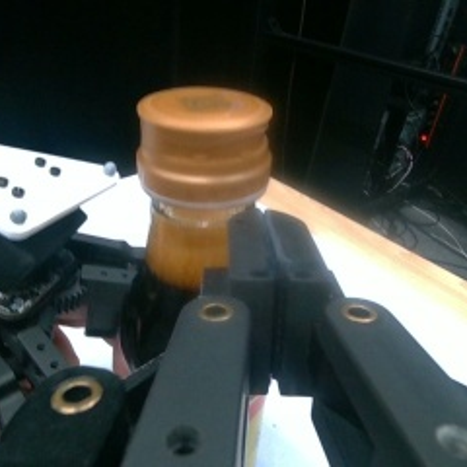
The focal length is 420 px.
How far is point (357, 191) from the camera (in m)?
1.64
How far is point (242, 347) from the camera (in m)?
0.06
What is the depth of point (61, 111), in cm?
104.2
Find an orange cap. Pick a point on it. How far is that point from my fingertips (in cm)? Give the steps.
Where the fingertips would meet: at (262, 258), depth ≈ 11.2 cm
Orange cap: at (205, 160), depth ≈ 11.6 cm
Ahead = object depth − fingertip depth = 11.6 − 11.2 = 0.4 cm
Right of the fingertips ≈ -1.5 cm
Down from the fingertips ≈ -2.6 cm
Distance = √(ahead² + right² + down²) = √(0.4² + (-1.5)² + (-2.6)²) = 3.0 cm
